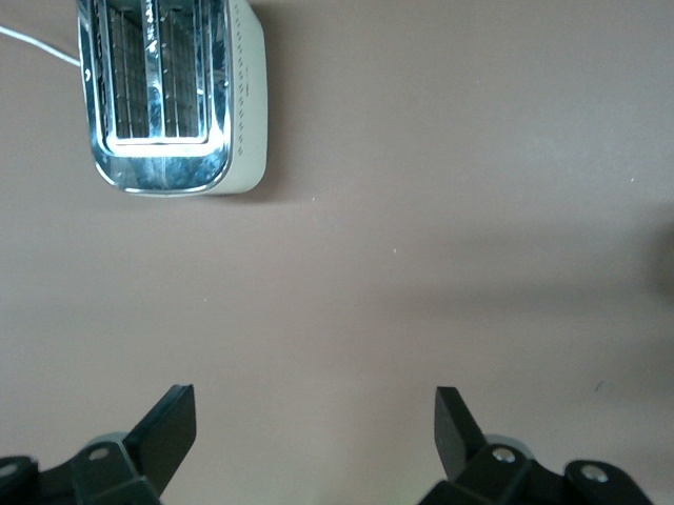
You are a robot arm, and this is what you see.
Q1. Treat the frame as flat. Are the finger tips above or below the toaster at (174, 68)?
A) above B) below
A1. B

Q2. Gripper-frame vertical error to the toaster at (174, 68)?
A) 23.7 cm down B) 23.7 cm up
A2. B

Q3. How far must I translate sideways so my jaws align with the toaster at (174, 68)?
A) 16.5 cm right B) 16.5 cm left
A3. B

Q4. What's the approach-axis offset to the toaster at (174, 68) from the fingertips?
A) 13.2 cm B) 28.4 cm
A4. B

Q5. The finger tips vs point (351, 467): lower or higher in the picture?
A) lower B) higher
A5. B

